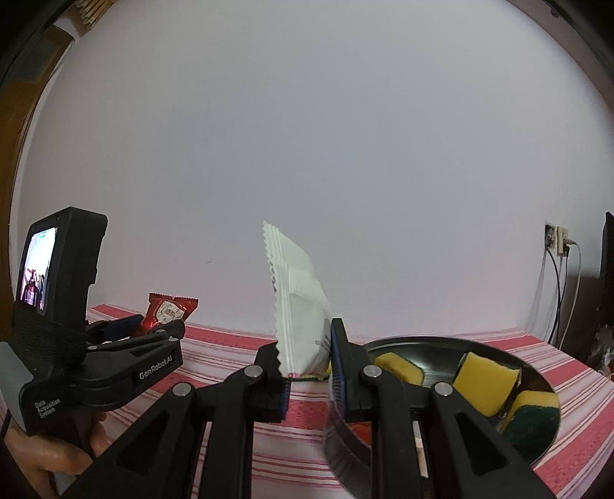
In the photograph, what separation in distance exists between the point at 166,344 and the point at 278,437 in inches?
5.52

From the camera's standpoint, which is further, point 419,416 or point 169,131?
point 169,131

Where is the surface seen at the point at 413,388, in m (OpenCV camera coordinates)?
(0.038, 0.045, 0.072)

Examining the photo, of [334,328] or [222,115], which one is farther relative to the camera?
[222,115]

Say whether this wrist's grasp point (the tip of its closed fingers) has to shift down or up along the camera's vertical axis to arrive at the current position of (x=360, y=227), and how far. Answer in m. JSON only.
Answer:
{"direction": "up", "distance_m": 0.104}

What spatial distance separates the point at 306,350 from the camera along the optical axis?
88 millimetres

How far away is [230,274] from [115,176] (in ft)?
1.47

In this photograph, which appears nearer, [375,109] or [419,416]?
[419,416]

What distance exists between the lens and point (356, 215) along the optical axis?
0.43 m

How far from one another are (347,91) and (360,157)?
151 mm

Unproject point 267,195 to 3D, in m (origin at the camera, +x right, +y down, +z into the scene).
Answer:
(-0.078, -0.129, 0.437)

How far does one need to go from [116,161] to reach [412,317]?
83.4 centimetres

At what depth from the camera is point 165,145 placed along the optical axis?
0.43 m

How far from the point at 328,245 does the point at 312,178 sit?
0.13 m

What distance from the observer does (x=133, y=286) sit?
0.50 m

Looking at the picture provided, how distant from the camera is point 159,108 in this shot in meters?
0.41

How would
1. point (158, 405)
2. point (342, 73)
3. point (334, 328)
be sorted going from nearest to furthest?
point (158, 405)
point (334, 328)
point (342, 73)

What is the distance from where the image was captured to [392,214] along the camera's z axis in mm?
424

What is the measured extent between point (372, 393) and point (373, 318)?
1.327 ft

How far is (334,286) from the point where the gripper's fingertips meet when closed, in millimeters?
328

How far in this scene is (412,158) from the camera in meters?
0.40

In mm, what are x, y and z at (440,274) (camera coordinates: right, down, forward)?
(271, 23, 432)

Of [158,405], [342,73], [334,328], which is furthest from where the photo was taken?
[342,73]

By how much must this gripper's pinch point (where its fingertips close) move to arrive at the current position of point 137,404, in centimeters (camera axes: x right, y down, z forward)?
(-19.8, 12.6, 5.5)

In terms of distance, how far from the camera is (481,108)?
36.5cm

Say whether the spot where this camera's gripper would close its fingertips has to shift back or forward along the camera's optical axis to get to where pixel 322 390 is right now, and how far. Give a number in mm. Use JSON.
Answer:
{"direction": "forward", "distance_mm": 146}

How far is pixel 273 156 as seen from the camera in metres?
0.42
